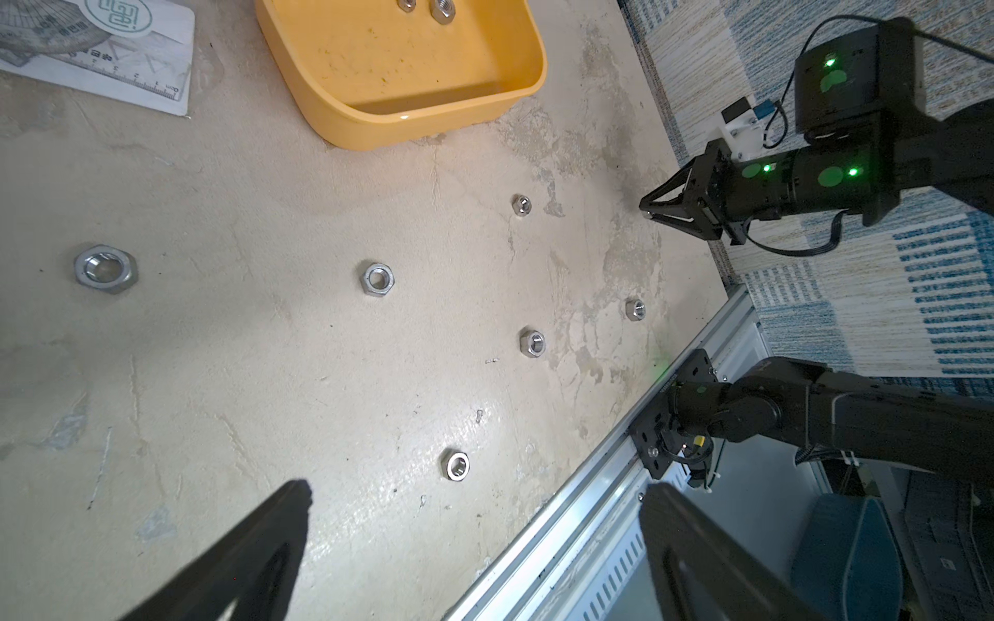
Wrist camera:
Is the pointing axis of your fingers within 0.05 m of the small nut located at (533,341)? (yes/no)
no
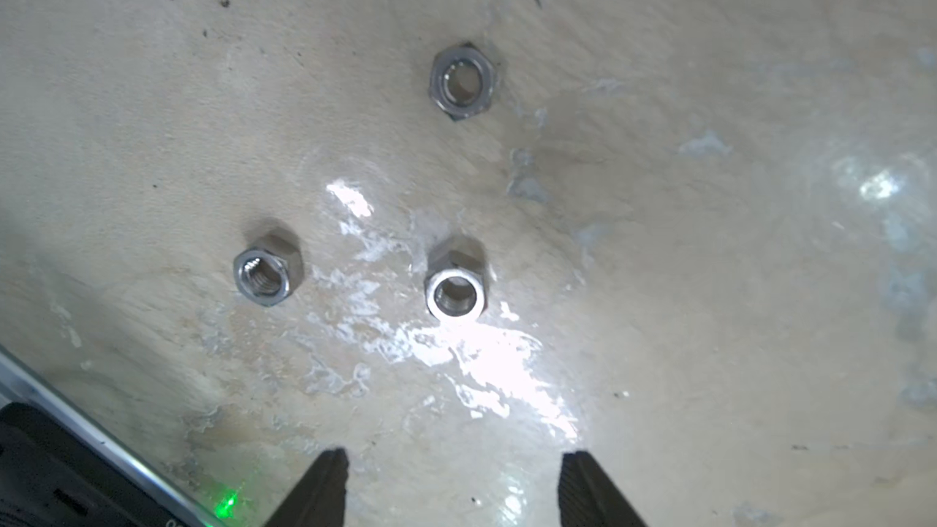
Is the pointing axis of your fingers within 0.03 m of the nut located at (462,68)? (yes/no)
no
